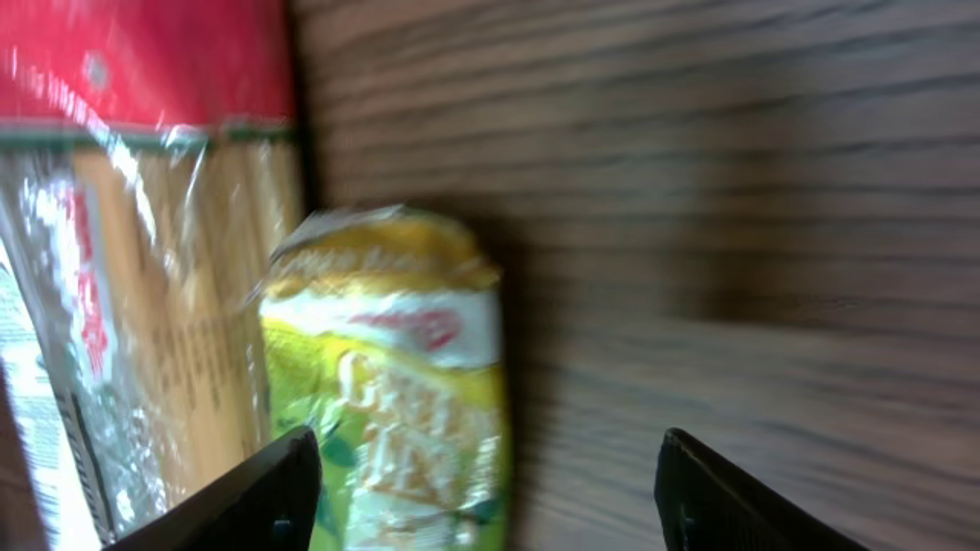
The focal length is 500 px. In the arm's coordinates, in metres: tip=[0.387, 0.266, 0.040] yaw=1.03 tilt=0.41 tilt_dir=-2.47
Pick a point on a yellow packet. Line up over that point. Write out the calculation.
Yellow packet: pixel (378, 299)
Going straight down, the gripper lands at: (550, 356)
Gap right in the picture ~ -0.029 m
Gap up in the picture ~ 0.025 m
Picture right, in the arm's axes = (cos(yaw), sin(yaw)) = (cos(1.03), sin(1.03)) = (0.515, 0.857)
Picture up, in the arm's axes = (-sin(yaw), cos(yaw)) = (-0.857, 0.515)
Move = gap right * picture right + gap up * picture up = -0.029 * (0.515, 0.857) + 0.025 * (-0.857, 0.515) = (-0.036, -0.012) m
Target = tip + move = (0.387, 0.266) + (-0.036, -0.012) = (0.351, 0.254) m
Length of the move = sqrt((-0.036)**2 + (-0.012)**2) = 0.038 m
Lined up before moving (within 0.02 m)? 0.038 >= 0.02, so no
